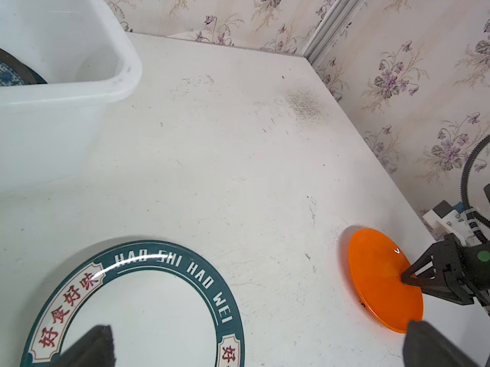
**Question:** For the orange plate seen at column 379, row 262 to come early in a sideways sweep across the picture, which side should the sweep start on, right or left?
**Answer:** Right

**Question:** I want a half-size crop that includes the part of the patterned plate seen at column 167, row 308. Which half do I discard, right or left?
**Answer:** Right

